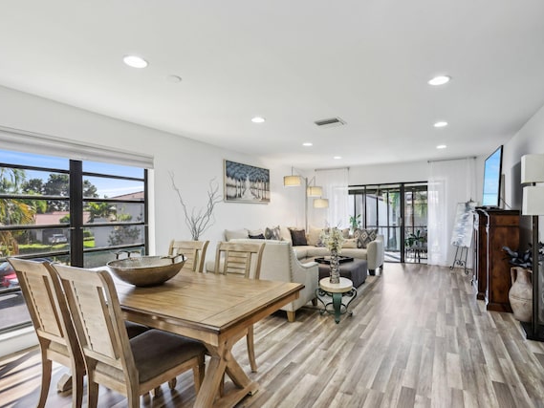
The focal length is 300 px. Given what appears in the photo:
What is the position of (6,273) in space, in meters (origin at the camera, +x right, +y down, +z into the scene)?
(-2.59, 0.68, 3.02)

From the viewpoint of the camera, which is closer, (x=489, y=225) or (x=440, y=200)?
(x=489, y=225)

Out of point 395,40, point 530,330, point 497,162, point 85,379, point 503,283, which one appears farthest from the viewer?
point 497,162

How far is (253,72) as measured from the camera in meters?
2.49

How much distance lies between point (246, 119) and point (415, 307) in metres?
3.32

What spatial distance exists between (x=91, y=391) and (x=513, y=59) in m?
3.60

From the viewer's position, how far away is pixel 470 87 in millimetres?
2747

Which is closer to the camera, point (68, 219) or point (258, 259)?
point (258, 259)

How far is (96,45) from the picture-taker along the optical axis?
82.9 inches

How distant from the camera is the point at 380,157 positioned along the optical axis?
21.3 ft

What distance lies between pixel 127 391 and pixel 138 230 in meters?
2.95

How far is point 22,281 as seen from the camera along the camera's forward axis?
1.93m

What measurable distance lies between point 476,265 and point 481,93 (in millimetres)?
2900

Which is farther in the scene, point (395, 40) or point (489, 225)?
point (489, 225)

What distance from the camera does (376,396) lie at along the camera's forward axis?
2104 millimetres

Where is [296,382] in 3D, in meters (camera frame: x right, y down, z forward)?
(0.19, 1.37, 2.29)

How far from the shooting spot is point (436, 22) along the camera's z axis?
179 centimetres

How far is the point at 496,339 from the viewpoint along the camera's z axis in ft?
9.59

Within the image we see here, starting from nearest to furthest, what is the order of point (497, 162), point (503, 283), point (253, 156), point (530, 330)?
point (530, 330)
point (503, 283)
point (497, 162)
point (253, 156)

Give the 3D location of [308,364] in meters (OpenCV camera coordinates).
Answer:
(0.31, 1.37, 2.55)

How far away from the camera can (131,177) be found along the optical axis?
4157mm

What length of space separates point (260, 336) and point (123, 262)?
5.18ft

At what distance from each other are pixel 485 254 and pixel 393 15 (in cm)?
390
